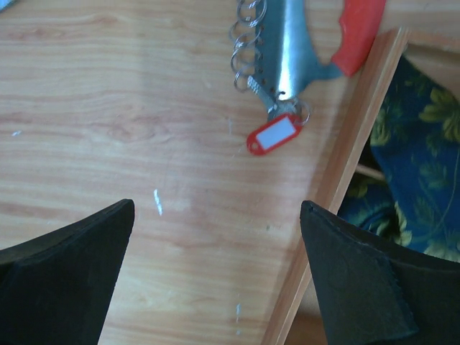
- From the camera's perspective, should a hand pushing the red handle at 360,21 sideways away from the gripper start on its left or right side?
- Left.
- Scanning the photo from the right edge inward, does the red handle at 360,21 show up earlier than the red tag at 283,129?
- Yes.
